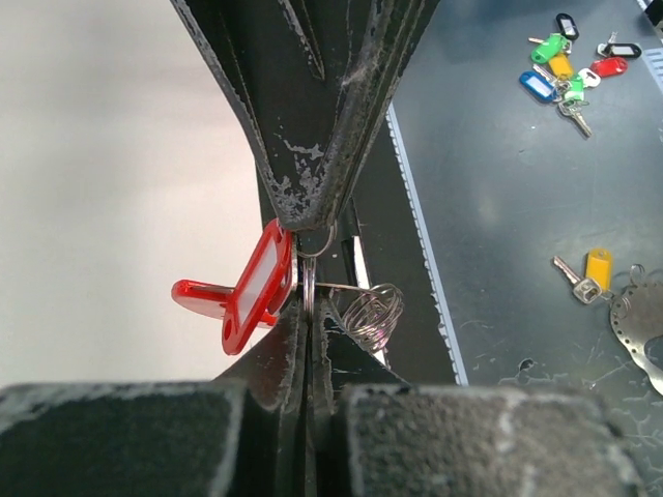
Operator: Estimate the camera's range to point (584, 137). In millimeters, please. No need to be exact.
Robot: approximately 512 mm
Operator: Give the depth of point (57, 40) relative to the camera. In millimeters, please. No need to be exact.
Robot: approximately 521 mm
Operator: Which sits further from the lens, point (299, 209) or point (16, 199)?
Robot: point (16, 199)
